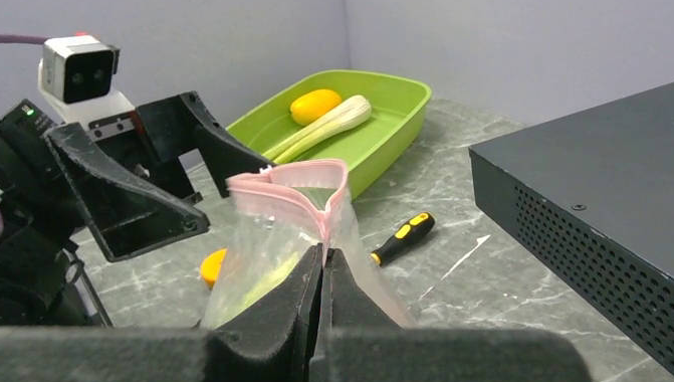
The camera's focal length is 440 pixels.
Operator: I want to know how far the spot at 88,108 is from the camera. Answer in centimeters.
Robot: Maybe 33.6 cm.
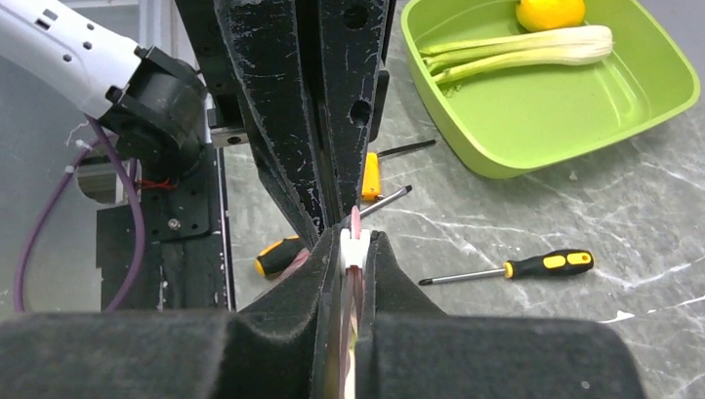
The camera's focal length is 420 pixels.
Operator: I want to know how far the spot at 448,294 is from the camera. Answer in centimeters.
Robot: Maybe 46.3 cm.
